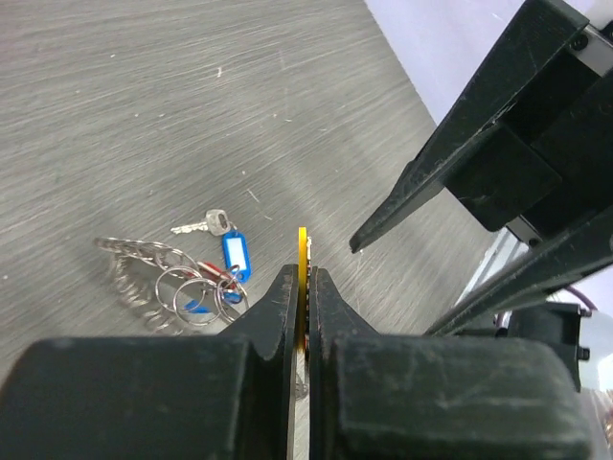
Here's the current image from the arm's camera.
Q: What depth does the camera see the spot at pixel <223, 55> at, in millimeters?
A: Its depth is about 402 mm.
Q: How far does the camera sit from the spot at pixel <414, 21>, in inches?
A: 23.9 in or so.
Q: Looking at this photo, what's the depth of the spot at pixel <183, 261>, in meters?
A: Estimated at 0.313 m.
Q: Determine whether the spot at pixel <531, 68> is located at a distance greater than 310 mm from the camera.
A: no
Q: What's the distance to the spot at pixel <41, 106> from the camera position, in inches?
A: The camera is 11.3 in from the spot at pixel <41, 106>.
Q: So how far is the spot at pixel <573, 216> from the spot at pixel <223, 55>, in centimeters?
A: Close to 36.4 cm.
